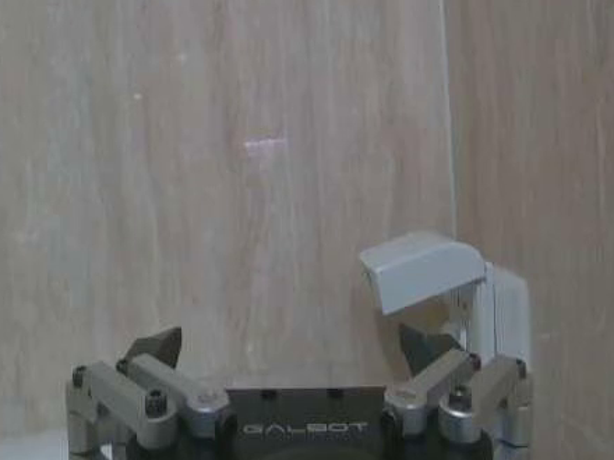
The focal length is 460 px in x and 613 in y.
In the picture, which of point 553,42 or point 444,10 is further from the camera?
point 444,10

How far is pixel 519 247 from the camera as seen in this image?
476 mm

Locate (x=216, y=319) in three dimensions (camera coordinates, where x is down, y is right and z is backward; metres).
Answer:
(0.079, -0.108, -0.533)

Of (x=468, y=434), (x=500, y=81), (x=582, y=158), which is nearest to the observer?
(x=468, y=434)

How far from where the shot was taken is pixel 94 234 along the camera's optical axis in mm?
516

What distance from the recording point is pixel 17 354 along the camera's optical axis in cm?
51.1

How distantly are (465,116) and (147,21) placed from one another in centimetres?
38.4

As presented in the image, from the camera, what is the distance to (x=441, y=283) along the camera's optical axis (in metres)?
0.429

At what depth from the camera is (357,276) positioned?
54.9 cm

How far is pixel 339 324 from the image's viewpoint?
21.54 inches

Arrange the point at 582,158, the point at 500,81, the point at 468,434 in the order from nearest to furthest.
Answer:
the point at 468,434
the point at 582,158
the point at 500,81

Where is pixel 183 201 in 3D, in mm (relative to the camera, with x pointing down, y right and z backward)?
(-26, -148, -527)

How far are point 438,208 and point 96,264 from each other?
412 millimetres

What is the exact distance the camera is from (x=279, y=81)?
536mm

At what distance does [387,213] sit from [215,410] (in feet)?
1.472

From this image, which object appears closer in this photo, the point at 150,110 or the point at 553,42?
the point at 553,42

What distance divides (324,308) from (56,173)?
33.6 centimetres

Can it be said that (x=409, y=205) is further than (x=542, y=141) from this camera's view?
Yes

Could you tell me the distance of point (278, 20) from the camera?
0.533 m

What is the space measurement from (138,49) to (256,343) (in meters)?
0.294

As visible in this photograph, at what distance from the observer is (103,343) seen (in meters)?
0.521

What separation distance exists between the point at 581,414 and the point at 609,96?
21.1cm

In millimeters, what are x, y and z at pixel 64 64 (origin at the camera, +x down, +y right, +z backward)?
(-143, -281, -497)
